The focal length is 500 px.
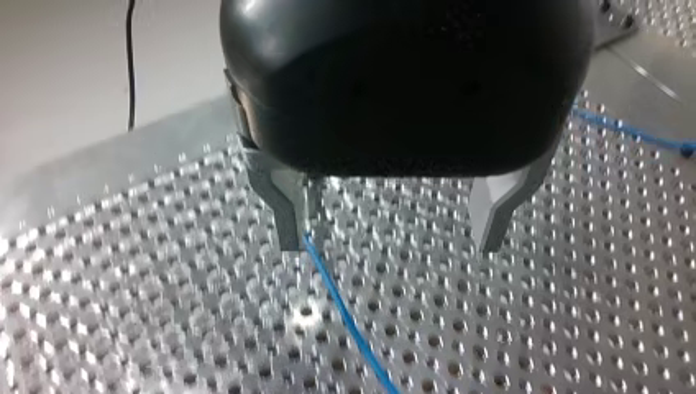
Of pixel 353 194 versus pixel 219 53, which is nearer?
pixel 353 194

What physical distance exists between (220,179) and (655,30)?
45.0 centimetres

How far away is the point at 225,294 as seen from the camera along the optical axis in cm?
33.3

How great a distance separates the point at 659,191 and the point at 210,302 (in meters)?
0.345

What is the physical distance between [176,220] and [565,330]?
0.917ft

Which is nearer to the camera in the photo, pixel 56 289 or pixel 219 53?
pixel 56 289

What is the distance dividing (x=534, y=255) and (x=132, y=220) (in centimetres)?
29.0

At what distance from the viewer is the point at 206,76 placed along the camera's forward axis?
452mm

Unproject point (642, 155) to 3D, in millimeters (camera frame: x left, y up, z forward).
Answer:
(-236, 47, 409)

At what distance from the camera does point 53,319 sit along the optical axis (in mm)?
320

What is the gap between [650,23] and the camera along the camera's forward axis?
50.6 cm

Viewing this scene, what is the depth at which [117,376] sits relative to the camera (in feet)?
0.991

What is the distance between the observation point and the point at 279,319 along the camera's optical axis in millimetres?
324

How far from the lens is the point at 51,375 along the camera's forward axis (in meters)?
0.301

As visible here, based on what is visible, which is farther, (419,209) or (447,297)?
(419,209)

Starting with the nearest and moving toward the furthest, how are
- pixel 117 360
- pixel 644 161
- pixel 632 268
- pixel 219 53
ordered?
pixel 117 360, pixel 632 268, pixel 644 161, pixel 219 53

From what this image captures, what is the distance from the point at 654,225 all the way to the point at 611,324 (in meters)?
0.094

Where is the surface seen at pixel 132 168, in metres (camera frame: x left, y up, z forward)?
(0.172, 0.034, 0.389)

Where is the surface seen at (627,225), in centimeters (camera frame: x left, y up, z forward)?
(-20.3, -1.0, 37.0)

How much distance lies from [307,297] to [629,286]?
223 millimetres

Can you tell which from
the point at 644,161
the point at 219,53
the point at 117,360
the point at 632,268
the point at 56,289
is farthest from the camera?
the point at 219,53

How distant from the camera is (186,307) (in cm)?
32.7

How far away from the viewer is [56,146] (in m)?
0.421
